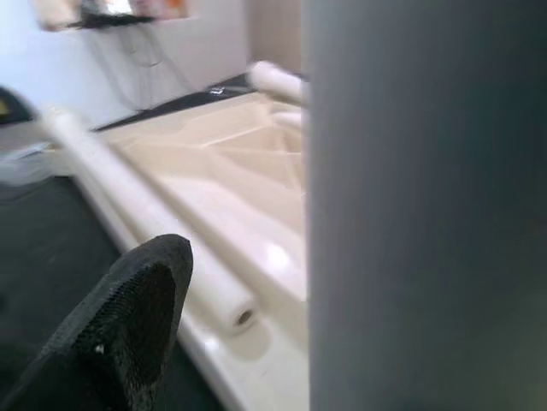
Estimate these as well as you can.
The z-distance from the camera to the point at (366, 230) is 4 cm.
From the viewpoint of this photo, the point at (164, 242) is 9 cm away.
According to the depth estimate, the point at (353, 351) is 5 cm from the camera.
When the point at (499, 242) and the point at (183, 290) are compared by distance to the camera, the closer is the point at (499, 242).
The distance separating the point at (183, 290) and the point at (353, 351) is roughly 5 cm.
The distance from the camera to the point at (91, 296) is 7 cm.
